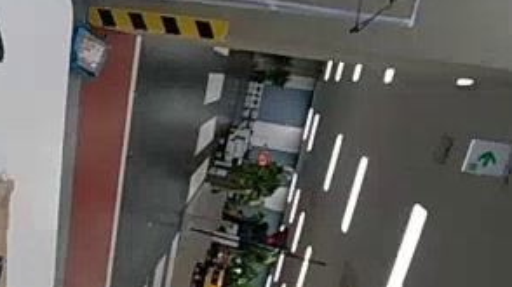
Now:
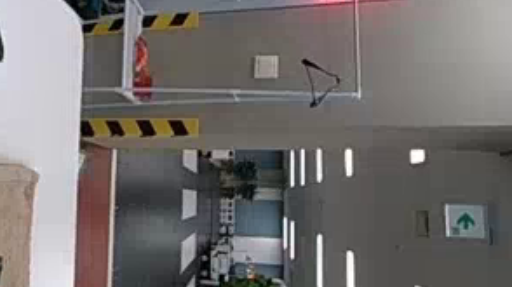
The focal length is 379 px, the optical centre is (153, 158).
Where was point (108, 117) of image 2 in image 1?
[132, 8]
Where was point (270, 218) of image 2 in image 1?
[297, 107]
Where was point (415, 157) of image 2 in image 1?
[462, 81]
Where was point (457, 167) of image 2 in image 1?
[504, 100]
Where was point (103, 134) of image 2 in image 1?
[124, 27]
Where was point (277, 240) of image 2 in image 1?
[298, 130]
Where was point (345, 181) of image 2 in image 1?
[382, 88]
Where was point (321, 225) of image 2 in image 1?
[345, 125]
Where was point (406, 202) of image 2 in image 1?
[436, 123]
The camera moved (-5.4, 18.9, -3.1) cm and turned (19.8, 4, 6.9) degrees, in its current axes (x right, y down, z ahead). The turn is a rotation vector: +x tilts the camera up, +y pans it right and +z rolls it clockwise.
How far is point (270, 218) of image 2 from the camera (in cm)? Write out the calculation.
In image 1: (297, 107)
Lens distortion: small
Corrected for the turn = (297, 107) rotated by (-19.8, -4, -6.9) degrees = (269, 224)
Shift in y = 224 - 218 = 6 px, too small to triangulate
Estimated depth ~ 1216.2 cm
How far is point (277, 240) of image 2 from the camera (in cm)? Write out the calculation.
In image 1: (298, 130)
Lens distortion: small
Corrected for the turn = (298, 130) rotated by (-19.8, -4, -6.9) degrees = (275, 246)
Shift in y = 246 - 240 = 6 px, too small to triangulate
Estimated depth ~ 1208.4 cm
